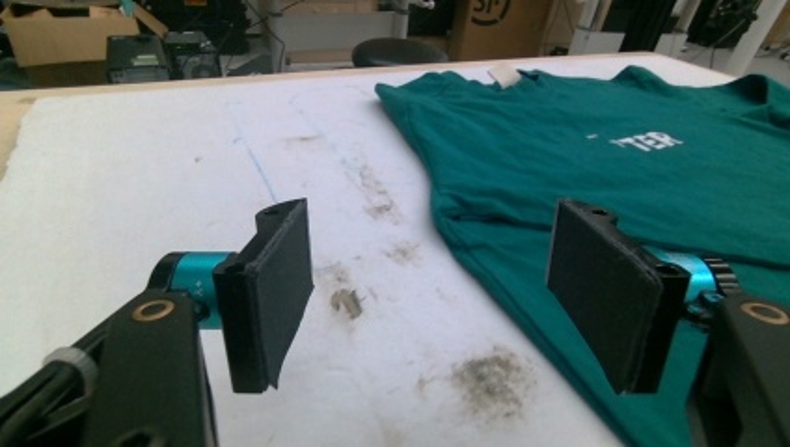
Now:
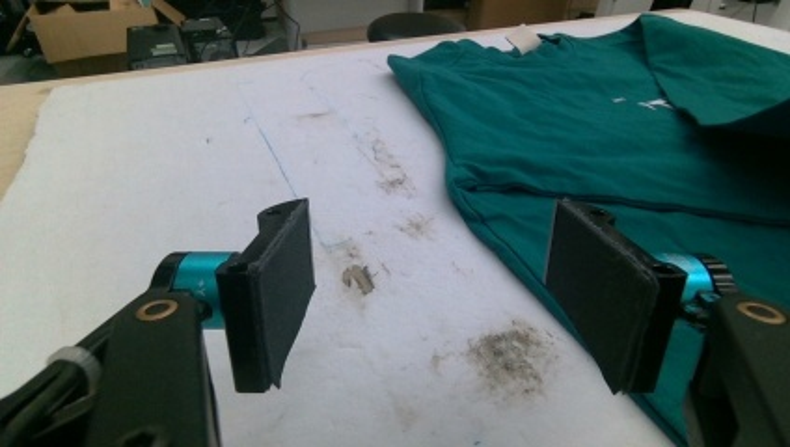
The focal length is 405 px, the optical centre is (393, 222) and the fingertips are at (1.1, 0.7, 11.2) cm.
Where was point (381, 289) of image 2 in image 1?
[368, 313]
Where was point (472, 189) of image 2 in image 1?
[456, 217]
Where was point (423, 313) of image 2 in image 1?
[409, 338]
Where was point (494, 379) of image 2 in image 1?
[477, 402]
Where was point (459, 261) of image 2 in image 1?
[443, 288]
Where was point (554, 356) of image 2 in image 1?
[533, 381]
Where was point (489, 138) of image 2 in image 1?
[472, 169]
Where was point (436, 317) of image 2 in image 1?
[422, 342]
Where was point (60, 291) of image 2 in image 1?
[44, 308]
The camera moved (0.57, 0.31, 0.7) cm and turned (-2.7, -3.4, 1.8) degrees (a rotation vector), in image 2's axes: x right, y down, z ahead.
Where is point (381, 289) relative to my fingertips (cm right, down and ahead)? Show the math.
Match in image 1: (368, 313)
Lens distortion: small
Corrected for the turn = (368, 313) rotated by (2.7, 3.4, -1.8) degrees = (395, 293)
Disparity in x = 395 - 381 = 14 px
Pixels from centre = 395 - 393 = 2 px
Depth = (focal length * move right - pixels from centre * move ahead) / disparity = (405 * 0.57 - 2 * 0.7) / 14 = (230.85 - 1.4) / 14 = 229.45 / 14 = 16.4 cm
Right of the camera = (x - centre x) * depth / focal length = (381 - 393) * 16.4 / 405 = -0.5 cm
Down from the camera = (y - centre y) * depth / focal length = (289 - 222) * 16.4 / 405 = 2.7 cm
Offset = (right, down, depth) - fingertips = (-0.5, 2.7, 16.4) - (1.1, 0.7, 11.2) = (-1.6, 2.0, 5.2) cm
Between the fingers? no
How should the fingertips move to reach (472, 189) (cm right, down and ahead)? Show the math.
Match in image 1: (456, 217)
Lens distortion: small
Corrected for the turn = (456, 217) rotated by (2.7, 3.4, -1.8) degrees = (481, 195)
Disparity in x = 481 - 472 = 9 px, too small to triangulate
Depth: about 21.2 cm
Right of the camera = (x - centre x) * depth / focal length = (472 - 393) * 21.2 / 405 = 4.1 cm
Down from the camera = (y - centre y) * depth / focal length = (189 - 222) * 21.2 / 405 = -1.7 cm
Offset = (right, down, depth) - fingertips = (4.1, -1.7, 21.2) - (1.1, 0.7, 11.2) = (3.0, -2.4, 10.0) cm
Between the fingers? no
